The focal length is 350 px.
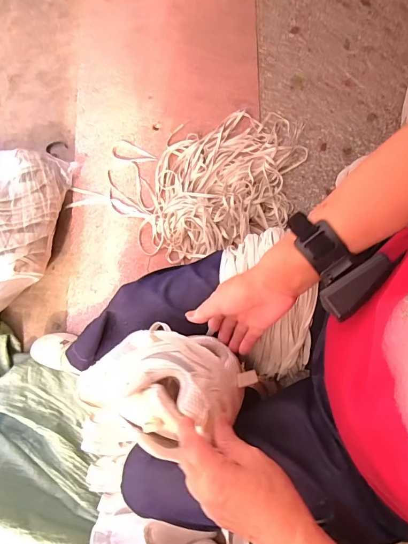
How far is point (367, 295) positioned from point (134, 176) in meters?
0.767

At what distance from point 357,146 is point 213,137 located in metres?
0.383

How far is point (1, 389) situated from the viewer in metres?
0.823

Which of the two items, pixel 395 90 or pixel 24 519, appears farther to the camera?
pixel 395 90

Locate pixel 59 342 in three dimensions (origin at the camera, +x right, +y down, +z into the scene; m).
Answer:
(-0.327, 0.162, 0.822)

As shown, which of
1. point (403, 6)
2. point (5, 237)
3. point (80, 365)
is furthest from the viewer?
point (403, 6)

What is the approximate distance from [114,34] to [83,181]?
0.459 m

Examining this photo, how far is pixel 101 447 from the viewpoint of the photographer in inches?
27.88

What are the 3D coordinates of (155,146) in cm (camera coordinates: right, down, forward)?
(-12.6, -33.2, 96.8)

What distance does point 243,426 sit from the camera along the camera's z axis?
0.429m

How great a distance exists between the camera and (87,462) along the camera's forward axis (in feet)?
2.621

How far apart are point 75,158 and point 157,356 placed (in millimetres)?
802

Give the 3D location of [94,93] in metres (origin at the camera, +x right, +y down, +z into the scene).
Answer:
(-0.298, -0.490, 1.014)

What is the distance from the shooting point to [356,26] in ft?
3.401

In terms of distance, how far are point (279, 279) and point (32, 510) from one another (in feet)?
2.532

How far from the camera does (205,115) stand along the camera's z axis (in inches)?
38.80

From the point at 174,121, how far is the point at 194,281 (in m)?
0.670

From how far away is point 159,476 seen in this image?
41.0 cm

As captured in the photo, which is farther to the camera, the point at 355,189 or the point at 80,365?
the point at 80,365

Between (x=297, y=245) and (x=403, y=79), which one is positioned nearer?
(x=297, y=245)

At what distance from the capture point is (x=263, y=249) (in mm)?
449

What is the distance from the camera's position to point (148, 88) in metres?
1.010

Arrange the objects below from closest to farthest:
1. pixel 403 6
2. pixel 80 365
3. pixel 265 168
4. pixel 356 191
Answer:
pixel 356 191
pixel 80 365
pixel 265 168
pixel 403 6
